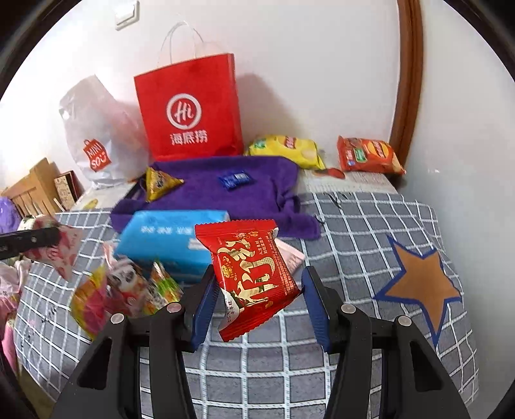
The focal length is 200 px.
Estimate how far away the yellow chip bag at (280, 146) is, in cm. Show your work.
Physical size ≈ 16.3 cm
Endpoints: (254, 140), (320, 157)
Size in pixels = sqrt((320 - 254)^2 + (157 - 140)^2) = 68 px
Distance from the camera = focal length * physical size / size in pixels = 200 * 16.3 / 68 = 47.9 cm
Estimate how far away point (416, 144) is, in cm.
41.2
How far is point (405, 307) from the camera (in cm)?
19.1
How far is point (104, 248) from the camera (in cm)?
23.8
